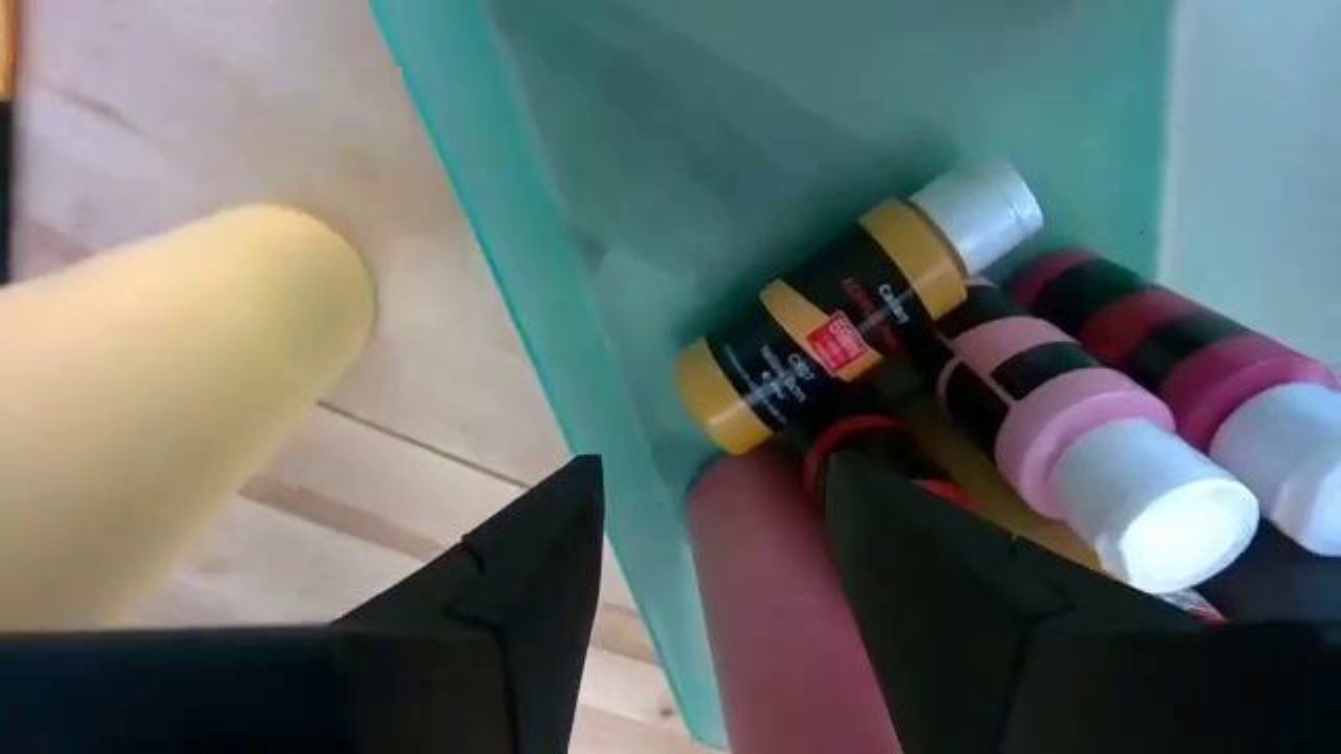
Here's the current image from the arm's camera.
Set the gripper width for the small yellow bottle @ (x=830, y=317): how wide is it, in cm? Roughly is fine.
about 3cm
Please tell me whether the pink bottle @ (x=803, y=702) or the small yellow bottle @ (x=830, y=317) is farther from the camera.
the small yellow bottle
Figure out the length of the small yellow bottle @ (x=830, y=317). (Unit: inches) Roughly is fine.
about 4in
